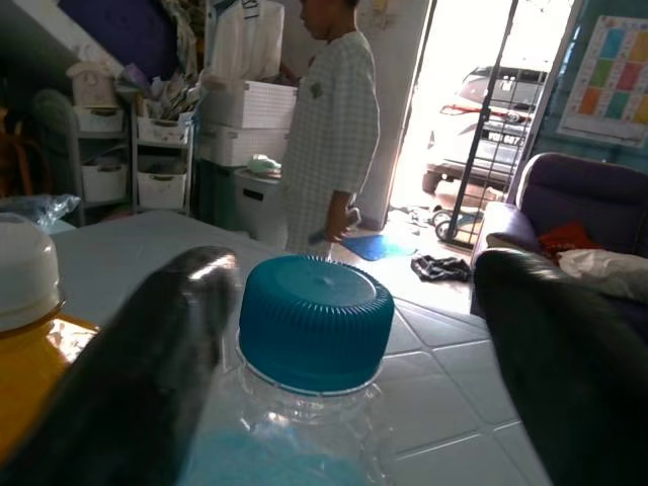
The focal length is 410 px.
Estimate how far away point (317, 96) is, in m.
1.037
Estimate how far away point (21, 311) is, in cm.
11.2
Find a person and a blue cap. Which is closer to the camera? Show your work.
Person: at (330, 131), depth ≈ 103.7 cm
Blue cap: at (315, 319), depth ≈ 7.9 cm
Comparison: 7.9 < 103.7
Answer: blue cap
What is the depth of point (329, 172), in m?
1.068
